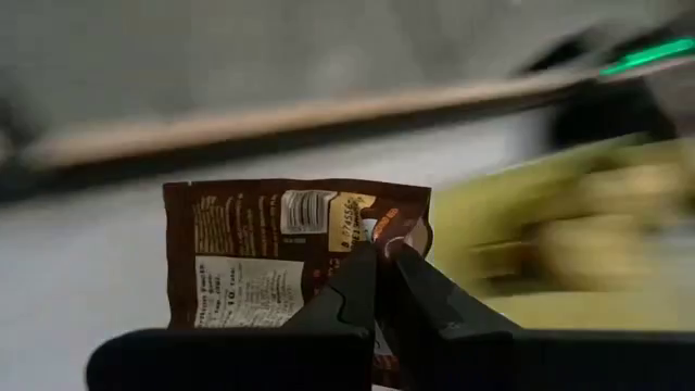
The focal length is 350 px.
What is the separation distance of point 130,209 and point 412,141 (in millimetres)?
239

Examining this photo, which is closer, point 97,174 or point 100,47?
point 97,174

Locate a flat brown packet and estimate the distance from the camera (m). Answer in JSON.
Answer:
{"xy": [273, 255], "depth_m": 0.125}

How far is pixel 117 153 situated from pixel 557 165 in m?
0.34

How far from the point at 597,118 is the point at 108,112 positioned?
47.1cm

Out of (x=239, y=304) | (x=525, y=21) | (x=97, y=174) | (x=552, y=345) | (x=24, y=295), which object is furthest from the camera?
(x=525, y=21)

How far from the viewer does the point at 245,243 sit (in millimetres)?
128

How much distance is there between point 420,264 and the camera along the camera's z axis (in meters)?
0.09

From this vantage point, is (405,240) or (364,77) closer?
(405,240)

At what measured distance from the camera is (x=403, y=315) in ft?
0.26

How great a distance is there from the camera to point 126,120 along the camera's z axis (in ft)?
0.87

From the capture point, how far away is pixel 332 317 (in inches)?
2.39

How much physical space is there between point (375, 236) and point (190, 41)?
0.29 m

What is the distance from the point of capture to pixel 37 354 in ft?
0.65

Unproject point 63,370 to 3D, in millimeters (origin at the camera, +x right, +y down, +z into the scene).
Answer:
(-165, 100, 201)

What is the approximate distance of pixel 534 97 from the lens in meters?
0.41

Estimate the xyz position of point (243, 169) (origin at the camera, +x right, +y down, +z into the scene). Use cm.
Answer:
(-8.2, -2.2, 27.2)

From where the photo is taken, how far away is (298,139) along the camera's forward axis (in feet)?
0.95
